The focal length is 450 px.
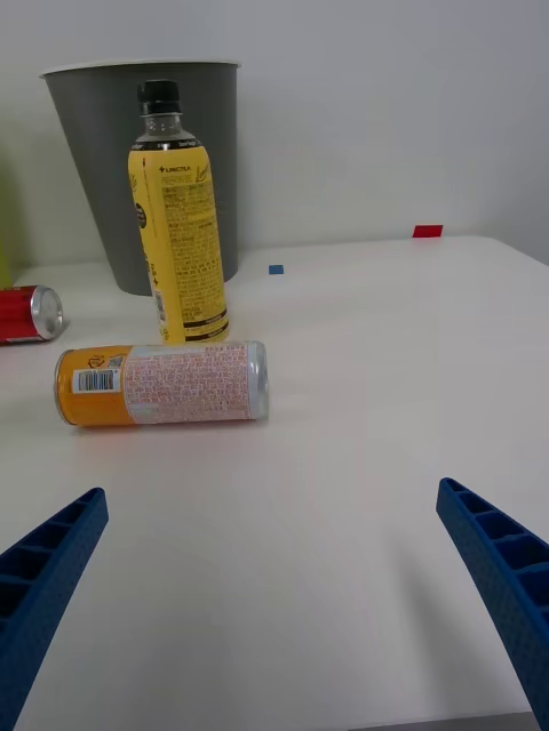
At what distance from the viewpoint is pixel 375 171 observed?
630 millimetres

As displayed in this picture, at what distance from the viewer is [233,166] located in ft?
1.694

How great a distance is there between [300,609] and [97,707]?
8.3 cm

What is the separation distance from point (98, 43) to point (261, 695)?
26.28 inches

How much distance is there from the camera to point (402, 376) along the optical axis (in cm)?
34.6

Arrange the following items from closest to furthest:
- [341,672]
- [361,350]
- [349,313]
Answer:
1. [341,672]
2. [361,350]
3. [349,313]

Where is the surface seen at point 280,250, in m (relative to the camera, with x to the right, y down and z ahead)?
(0.012, -0.171, 0.661)

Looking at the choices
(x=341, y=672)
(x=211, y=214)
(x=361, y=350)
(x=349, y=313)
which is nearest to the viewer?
(x=341, y=672)

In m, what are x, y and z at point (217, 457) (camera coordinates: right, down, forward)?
(-0.034, 0.056, 0.276)

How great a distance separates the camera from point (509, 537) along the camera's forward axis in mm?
113

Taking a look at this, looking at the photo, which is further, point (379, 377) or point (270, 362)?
point (270, 362)

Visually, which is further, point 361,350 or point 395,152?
point 395,152

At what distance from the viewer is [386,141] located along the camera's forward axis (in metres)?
0.610

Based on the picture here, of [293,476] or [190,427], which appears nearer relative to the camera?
[293,476]

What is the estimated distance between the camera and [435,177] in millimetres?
640

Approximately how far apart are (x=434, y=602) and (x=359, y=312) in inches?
12.09

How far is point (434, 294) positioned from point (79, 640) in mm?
440

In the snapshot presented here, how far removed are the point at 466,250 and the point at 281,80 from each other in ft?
1.089

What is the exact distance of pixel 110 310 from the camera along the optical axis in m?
0.496

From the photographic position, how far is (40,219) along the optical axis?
63.9 centimetres

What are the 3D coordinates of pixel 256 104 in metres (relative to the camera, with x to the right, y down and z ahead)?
(-0.021, -0.341, 0.578)

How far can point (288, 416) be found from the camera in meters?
0.309

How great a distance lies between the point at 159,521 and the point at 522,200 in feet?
2.265
